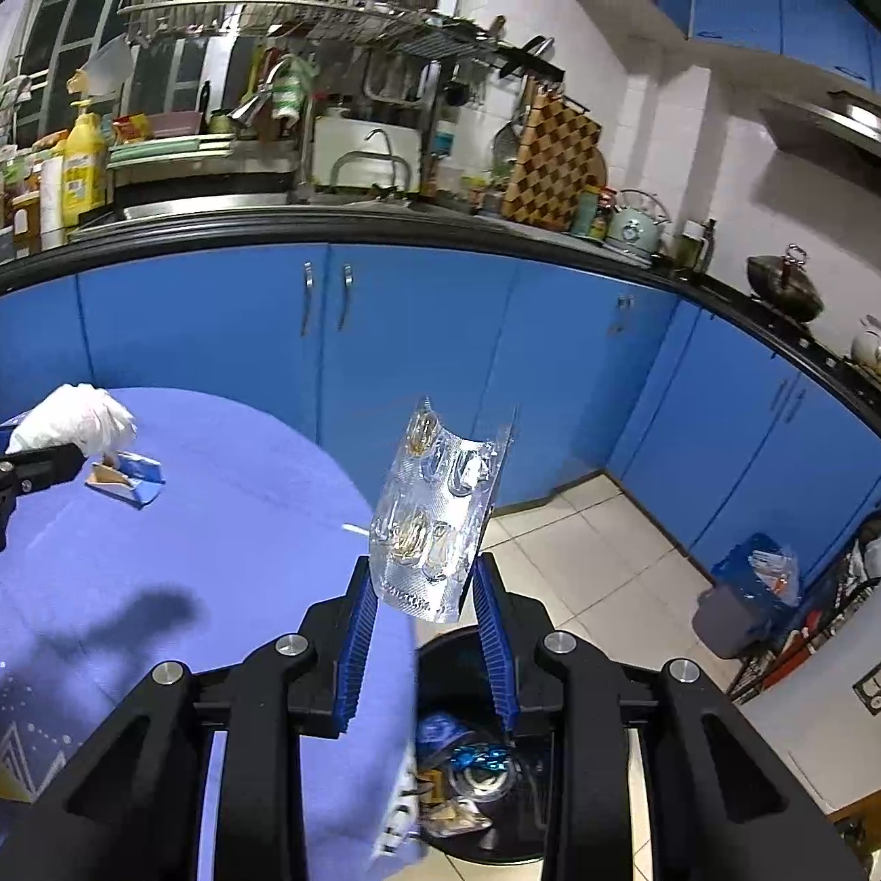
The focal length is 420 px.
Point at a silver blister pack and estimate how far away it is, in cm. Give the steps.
Position in the image: (434, 506)
Endpoints: (380, 496), (484, 526)
Apparent size = sqrt((484 - 380)**2 + (526 - 496)**2) = 108 px
Physical size ~ 3.5 cm
Distance from the camera = focal length * physical size / apparent size = 420 * 3.5 / 108 = 13.6 cm
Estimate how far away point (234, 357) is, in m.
0.57
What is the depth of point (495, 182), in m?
1.02
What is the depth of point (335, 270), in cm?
56.8
